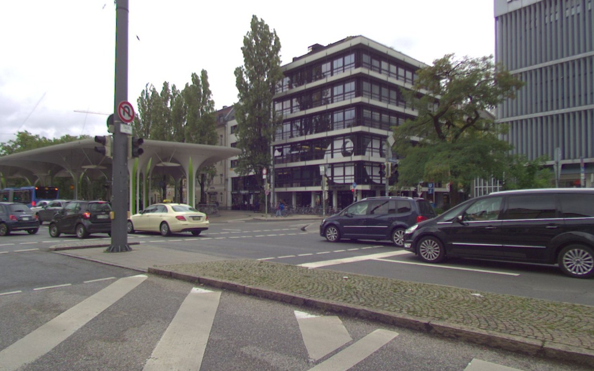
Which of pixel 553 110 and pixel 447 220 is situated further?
pixel 553 110

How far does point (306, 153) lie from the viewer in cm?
6106

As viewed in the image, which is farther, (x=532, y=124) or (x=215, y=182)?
(x=215, y=182)

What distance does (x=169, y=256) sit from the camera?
9850mm

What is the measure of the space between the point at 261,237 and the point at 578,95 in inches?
1144

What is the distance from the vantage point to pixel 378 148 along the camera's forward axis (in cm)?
5296

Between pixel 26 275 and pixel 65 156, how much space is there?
4223cm

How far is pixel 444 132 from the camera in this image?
81.3ft

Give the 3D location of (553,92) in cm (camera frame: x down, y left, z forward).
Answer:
(-740, -2104, 3325)

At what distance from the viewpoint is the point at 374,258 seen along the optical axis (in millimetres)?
10275

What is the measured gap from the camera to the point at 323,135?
53049 mm

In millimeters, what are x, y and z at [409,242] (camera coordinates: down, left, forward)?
(1792, -3626, 12799)

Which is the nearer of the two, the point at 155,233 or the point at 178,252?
the point at 178,252

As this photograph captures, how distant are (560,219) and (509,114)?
31.1 m

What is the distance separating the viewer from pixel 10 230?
54.4 ft

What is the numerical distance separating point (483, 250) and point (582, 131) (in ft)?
97.7

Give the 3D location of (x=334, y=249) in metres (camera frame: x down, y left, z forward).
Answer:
(1.96, -1.16, 12.30)

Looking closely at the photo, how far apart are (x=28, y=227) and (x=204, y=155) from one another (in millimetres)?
21777

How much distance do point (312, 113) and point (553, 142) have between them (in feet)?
96.4

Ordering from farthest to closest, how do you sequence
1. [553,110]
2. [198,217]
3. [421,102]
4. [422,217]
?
[553,110] > [421,102] > [198,217] > [422,217]

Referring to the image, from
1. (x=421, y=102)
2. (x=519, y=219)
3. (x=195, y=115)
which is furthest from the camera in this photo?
(x=195, y=115)

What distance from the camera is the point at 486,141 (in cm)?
2172

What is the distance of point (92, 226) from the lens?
1531cm
